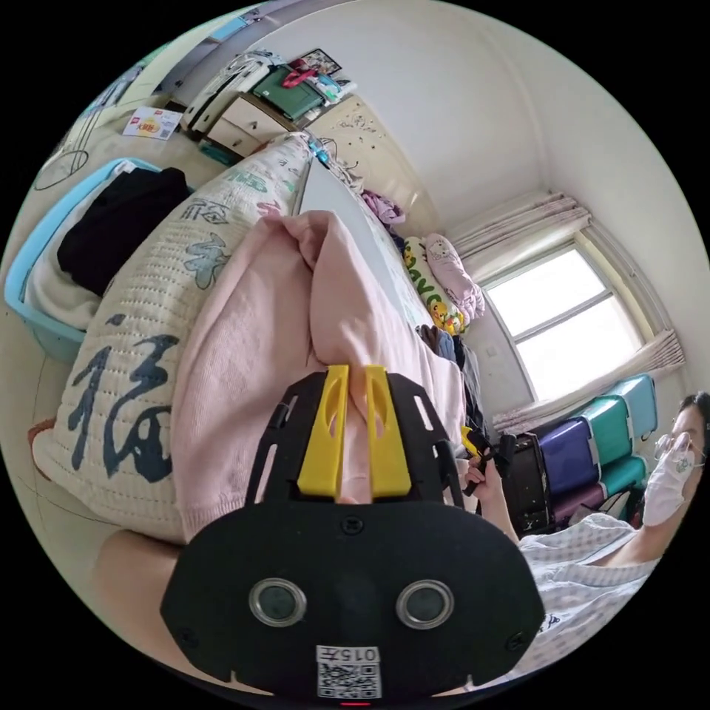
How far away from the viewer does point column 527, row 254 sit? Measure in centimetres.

I'd say 171.7 cm.

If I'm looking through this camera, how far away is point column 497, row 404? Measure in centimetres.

It's 163.7 cm away.

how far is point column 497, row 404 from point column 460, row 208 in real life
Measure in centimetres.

It's about 242.0 cm.

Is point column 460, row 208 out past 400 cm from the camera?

no

